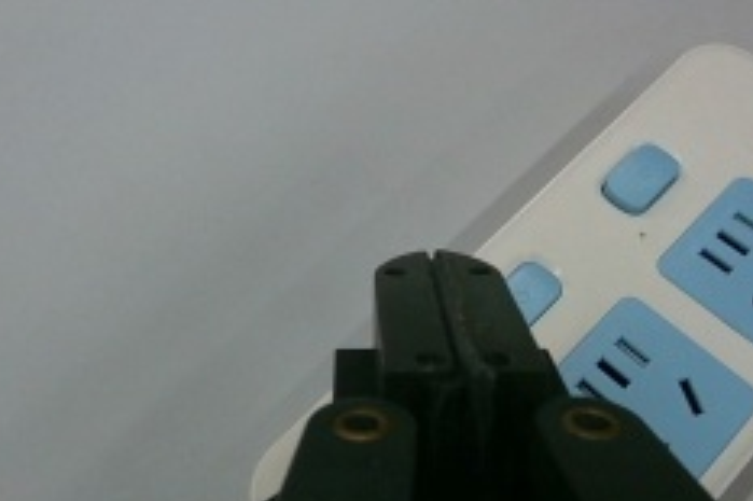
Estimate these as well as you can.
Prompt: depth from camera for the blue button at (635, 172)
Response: Around 169 millimeters.

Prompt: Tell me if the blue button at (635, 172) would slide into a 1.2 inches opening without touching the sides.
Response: yes

